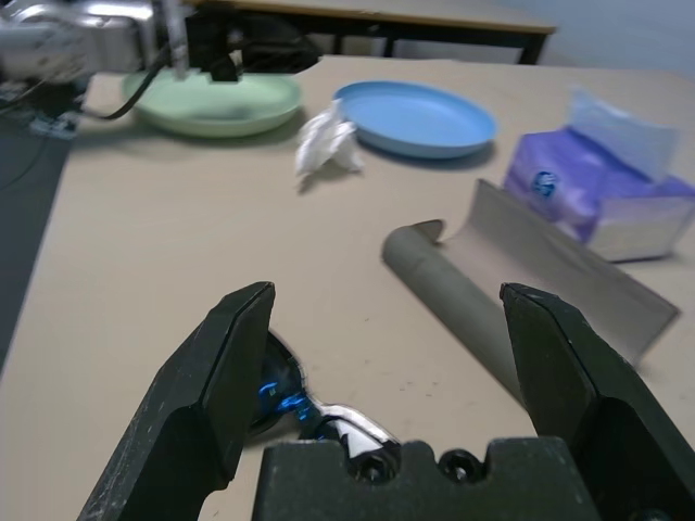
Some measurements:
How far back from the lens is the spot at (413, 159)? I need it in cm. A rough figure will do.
The spot at (413, 159) sits about 45 cm away.
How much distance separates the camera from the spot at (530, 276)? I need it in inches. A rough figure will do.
Roughly 12 in.
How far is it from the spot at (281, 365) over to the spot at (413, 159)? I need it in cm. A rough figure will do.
My estimate is 31 cm.
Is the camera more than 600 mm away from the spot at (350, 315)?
no
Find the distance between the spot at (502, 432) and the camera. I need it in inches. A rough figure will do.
Looks like 9 in.
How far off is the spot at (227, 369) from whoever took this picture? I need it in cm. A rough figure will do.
Roughly 9 cm.
